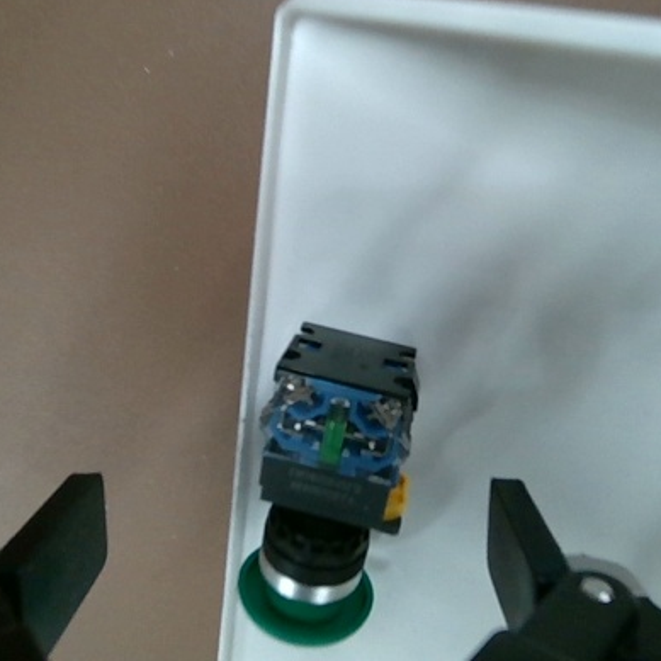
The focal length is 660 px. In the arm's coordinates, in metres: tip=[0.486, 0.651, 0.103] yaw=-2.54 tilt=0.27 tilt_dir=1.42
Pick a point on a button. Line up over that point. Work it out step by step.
Button: at (338, 466)
Going straight down, the gripper lands at: (318, 452)
Offset right in the image ≈ 0.006 m
Offset up in the image ≈ -0.004 m
Image right, in the arm's axes = (cos(yaw), sin(yaw)) = (cos(-2.54), sin(-2.54)) = (-0.824, -0.566)
Image up, in the arm's axes = (-sin(yaw), cos(yaw)) = (0.566, -0.824)
Move = offset right · image right + offset up · image up = 0.006 · (-0.824, -0.566) + (-0.004) · (0.566, -0.824) = (-0.007, 0.000) m
New position = tip + move = (0.486, 0.651) + (-0.007, 0.000) = (0.479, 0.651) m
Length of the move = √((-0.007)² + 0.000²) = 0.007 m
Lined up before moving (within 0.02 m)? 0.007 < 0.02, so yes
